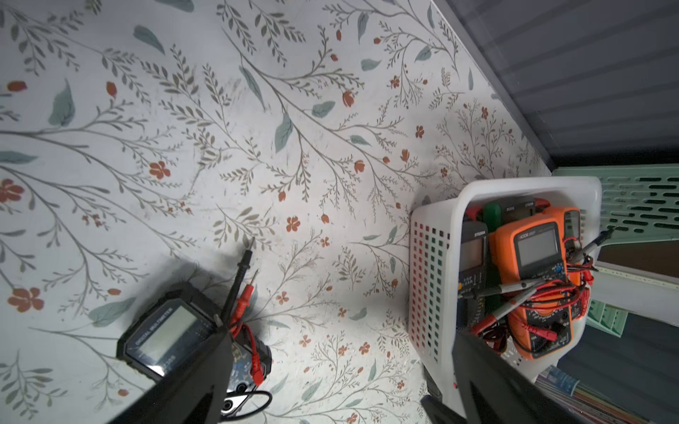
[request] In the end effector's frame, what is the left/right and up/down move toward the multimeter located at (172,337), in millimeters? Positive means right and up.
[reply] [-140, -90]
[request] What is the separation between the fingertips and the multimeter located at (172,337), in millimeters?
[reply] 181
